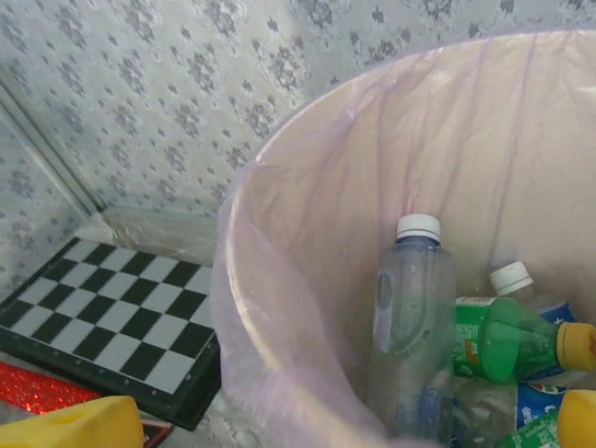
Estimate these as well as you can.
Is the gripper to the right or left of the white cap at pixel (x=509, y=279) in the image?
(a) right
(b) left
b
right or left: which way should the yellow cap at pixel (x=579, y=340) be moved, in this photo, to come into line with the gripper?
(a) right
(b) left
b
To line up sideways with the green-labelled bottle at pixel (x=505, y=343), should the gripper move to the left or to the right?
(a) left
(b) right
b
